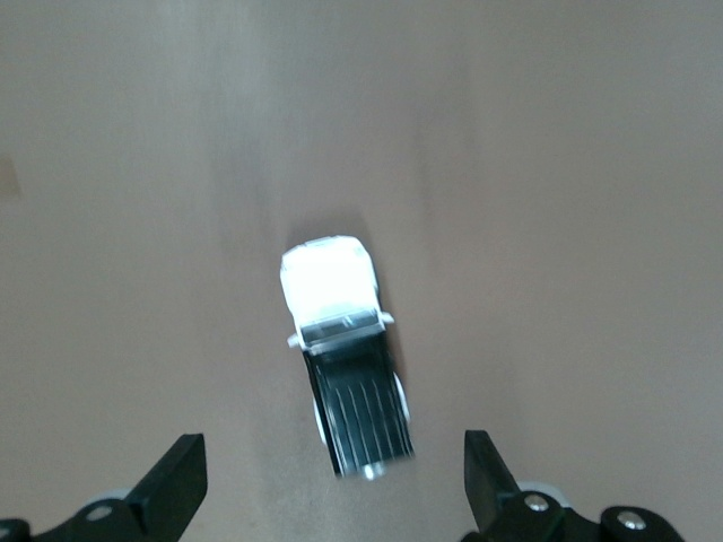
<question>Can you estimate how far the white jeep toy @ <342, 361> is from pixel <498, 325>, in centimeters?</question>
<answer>10.7</answer>
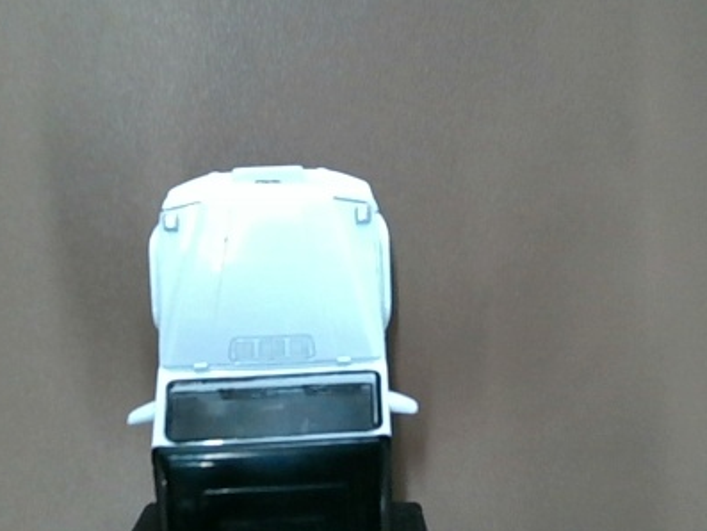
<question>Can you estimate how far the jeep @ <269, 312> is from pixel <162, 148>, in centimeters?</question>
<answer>5.3</answer>
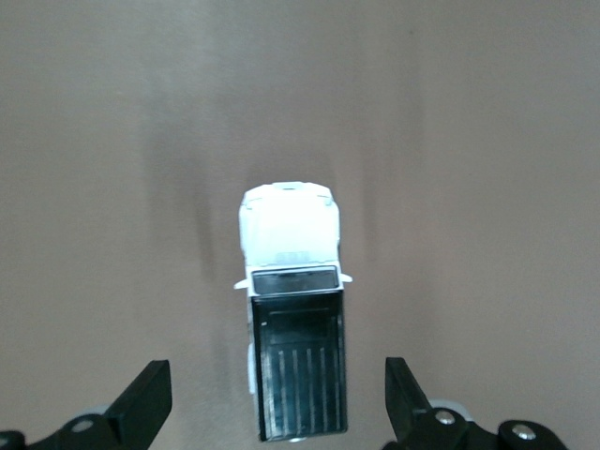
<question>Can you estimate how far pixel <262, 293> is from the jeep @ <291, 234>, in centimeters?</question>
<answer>3.4</answer>
